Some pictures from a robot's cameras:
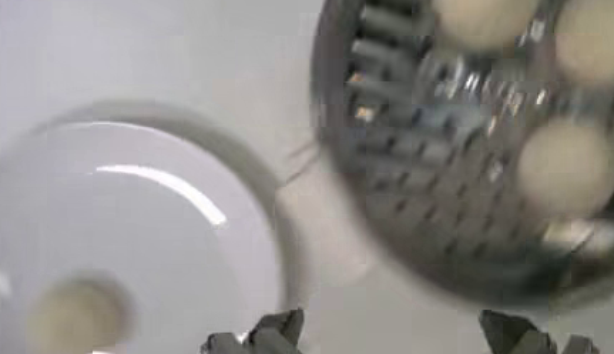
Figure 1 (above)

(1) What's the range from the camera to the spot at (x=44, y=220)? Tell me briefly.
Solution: That's 48.4cm.
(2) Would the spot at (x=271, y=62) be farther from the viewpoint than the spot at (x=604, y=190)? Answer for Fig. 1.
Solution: Yes.
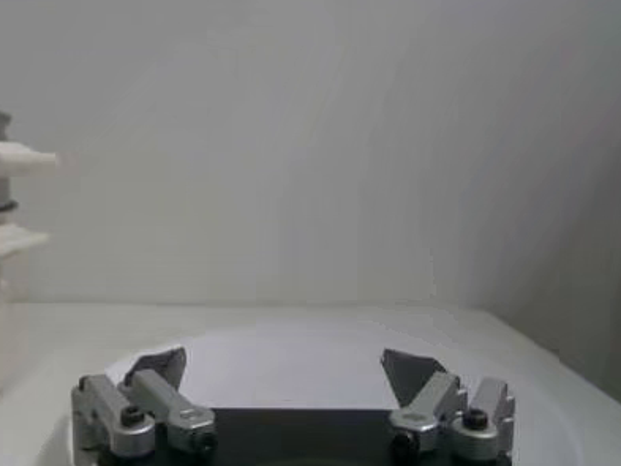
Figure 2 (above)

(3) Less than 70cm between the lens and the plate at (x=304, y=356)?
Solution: Yes.
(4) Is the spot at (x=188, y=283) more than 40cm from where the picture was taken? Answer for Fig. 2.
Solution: Yes.
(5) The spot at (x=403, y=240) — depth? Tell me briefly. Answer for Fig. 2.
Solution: 66.7cm.
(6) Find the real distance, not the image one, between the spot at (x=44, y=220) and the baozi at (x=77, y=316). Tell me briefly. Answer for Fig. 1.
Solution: Roughly 10.1cm.
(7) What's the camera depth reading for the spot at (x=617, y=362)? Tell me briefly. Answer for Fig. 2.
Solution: That's 71.4cm.
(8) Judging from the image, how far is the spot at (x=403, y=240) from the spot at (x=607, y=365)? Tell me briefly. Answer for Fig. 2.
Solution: About 32.2cm.
